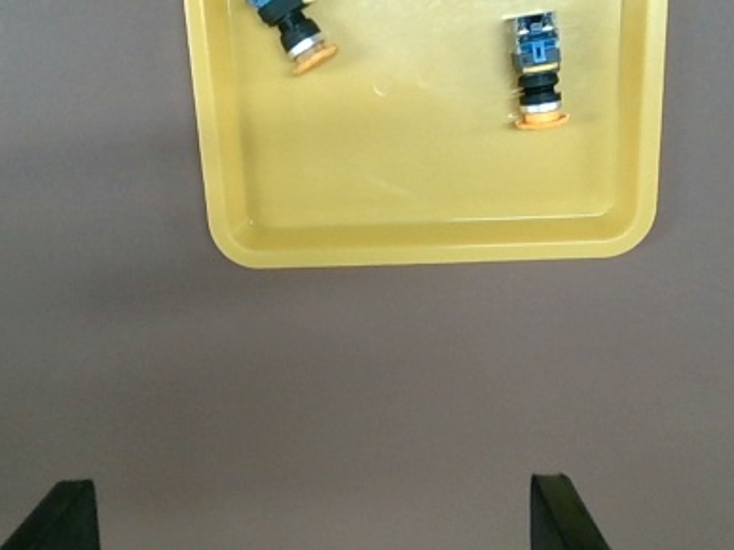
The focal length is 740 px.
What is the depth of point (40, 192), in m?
0.587
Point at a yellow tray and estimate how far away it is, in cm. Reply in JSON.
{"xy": [414, 220], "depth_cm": 57.4}
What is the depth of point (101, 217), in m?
0.589
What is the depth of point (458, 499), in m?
0.638
